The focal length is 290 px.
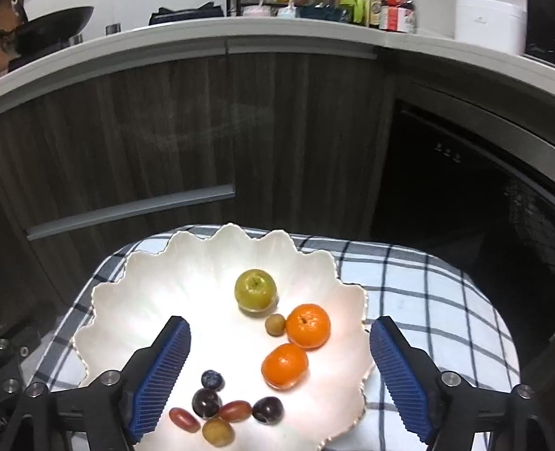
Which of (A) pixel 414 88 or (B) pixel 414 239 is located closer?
(A) pixel 414 88

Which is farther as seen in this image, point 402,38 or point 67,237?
point 67,237

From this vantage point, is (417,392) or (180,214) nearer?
(417,392)

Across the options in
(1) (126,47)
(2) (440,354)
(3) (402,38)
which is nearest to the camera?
(2) (440,354)

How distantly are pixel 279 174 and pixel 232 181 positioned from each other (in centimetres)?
11.8

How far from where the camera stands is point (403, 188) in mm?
675

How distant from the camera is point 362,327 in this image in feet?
0.81

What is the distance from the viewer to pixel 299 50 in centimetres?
54.3

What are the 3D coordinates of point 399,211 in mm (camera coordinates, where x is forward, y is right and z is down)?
(716, 321, -38)

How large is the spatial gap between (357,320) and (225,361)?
0.459ft

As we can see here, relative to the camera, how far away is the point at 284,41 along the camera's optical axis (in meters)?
0.52

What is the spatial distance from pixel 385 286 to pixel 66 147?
0.67m

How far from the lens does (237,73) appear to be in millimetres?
537

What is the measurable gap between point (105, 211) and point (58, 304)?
15.95 inches

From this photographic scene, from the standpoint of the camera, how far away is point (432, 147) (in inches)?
21.52

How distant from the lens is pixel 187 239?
13.31 inches

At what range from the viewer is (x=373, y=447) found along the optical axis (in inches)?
7.64

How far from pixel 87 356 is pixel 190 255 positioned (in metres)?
0.17

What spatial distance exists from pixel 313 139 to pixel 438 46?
1.227 feet

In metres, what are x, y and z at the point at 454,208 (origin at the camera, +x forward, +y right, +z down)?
(0.526, 0.371, -0.040)

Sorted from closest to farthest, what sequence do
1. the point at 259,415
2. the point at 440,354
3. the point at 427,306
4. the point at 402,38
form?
the point at 259,415 < the point at 440,354 < the point at 427,306 < the point at 402,38

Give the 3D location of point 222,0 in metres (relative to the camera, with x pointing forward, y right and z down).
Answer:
(0.829, -0.208, -0.850)

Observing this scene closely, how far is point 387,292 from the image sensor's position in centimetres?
35.1
